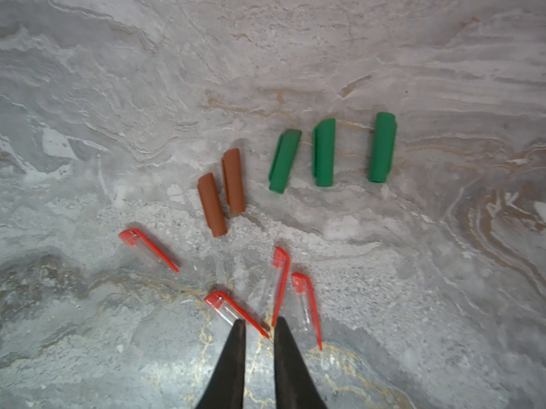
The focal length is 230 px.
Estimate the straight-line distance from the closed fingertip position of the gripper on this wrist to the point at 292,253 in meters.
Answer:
0.075

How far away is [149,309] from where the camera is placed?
17.2 centimetres

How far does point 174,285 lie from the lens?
0.171 metres

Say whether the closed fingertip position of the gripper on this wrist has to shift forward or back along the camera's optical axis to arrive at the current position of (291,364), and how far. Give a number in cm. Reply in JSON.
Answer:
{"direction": "back", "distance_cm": 2.6}

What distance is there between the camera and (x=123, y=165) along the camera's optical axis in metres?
0.173

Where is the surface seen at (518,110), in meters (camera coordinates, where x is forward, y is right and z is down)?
(0.157, 0.157, -0.057)

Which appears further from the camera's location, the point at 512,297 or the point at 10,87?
the point at 10,87

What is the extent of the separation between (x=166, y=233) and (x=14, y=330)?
0.517ft

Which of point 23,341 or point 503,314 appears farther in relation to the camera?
point 23,341

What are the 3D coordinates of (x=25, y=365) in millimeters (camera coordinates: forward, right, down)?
(179, -207, 127)

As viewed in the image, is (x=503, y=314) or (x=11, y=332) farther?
(x=11, y=332)

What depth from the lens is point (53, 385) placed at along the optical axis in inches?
6.98

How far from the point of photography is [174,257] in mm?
171

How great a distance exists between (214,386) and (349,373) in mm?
138

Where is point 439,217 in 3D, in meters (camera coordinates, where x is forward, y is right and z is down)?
(0.160, 0.110, 0.008)

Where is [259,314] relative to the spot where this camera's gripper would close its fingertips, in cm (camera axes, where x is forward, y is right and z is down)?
(7.2, -0.3, 2.5)

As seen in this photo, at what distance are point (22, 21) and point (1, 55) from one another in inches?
1.30

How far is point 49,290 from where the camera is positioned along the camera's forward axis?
6.98 inches

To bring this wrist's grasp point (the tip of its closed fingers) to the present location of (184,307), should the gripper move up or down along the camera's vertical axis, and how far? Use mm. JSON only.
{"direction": "down", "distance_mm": 24}

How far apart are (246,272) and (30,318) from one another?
188 millimetres

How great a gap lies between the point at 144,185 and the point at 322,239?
140mm

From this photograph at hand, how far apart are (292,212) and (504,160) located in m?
0.140

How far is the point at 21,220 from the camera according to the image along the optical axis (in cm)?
17.9

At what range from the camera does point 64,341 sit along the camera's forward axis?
0.177m

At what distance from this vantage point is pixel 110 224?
0.571 ft
